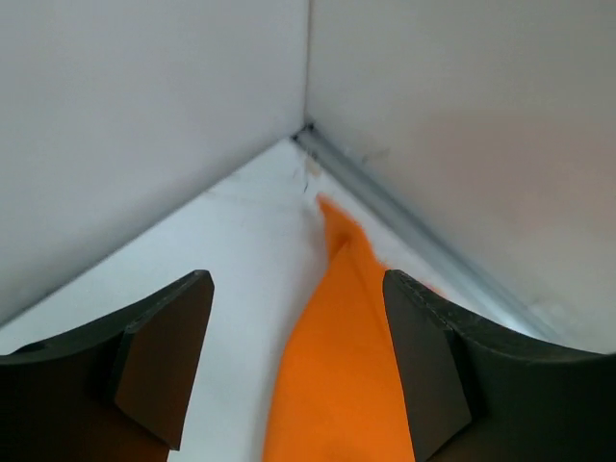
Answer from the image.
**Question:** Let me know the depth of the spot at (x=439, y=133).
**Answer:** From the lens, the spot at (x=439, y=133) is about 34.9 cm away.

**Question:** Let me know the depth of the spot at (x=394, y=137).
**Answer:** From the lens, the spot at (x=394, y=137) is about 39.8 cm away.

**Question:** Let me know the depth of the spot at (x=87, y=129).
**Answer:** From the lens, the spot at (x=87, y=129) is about 29.5 cm away.

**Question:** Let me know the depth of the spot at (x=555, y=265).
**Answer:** From the lens, the spot at (x=555, y=265) is about 34.2 cm away.

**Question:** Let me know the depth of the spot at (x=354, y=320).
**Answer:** From the lens, the spot at (x=354, y=320) is about 37.6 cm away.

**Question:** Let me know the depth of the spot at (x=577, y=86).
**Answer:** From the lens, the spot at (x=577, y=86) is about 24.0 cm away.

